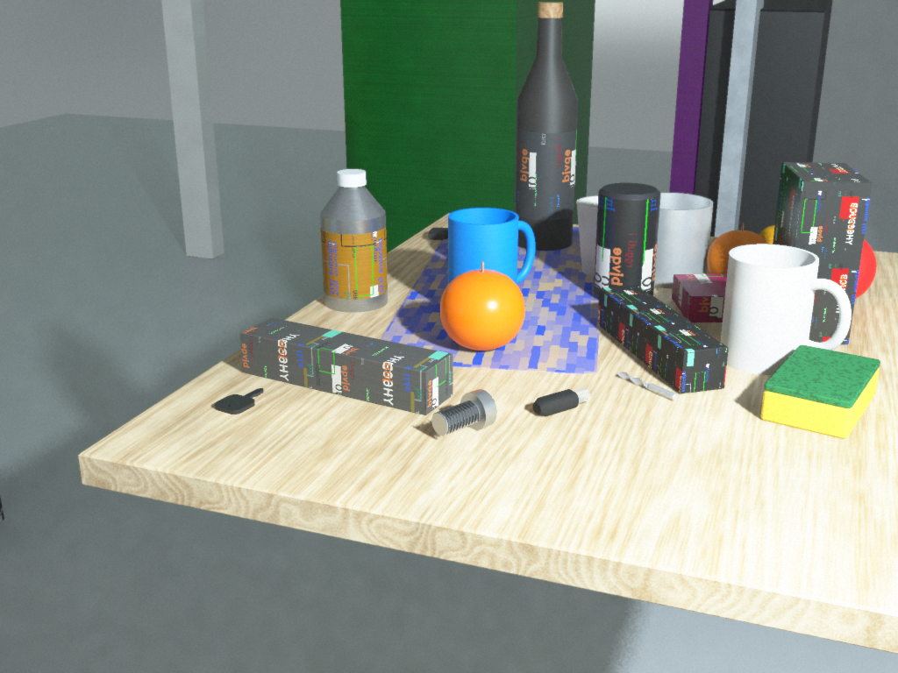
Looking at this photo, is the box located at (663,339) or the point at (858,302) farther from where the picture was taken?
Answer: the point at (858,302)
Depth of the key located at (238,402) from the viewer? No need to be exact. Say it as you would aloud.
Answer: eighty-seven centimetres
I want to know how far the mug located at (773,306) is from the camera. No need to be exact. Say it as you would aloud.
Answer: ninety-one centimetres
Compare the depth of the point at (767,222) and the point at (742,358). Which is farther?
Answer: the point at (767,222)
please estimate depth for the point at (669,297)
No need to be exact. Say it as you would aloud.
Answer: one hundred fourteen centimetres
300 centimetres: is the point at (69,175) farther than that from the camera? Answer yes or no.
Answer: yes
what is distance of the point at (288,181) to the camera
No need to be exact. Say it as you would aloud.
Answer: four hundred eighty-four centimetres
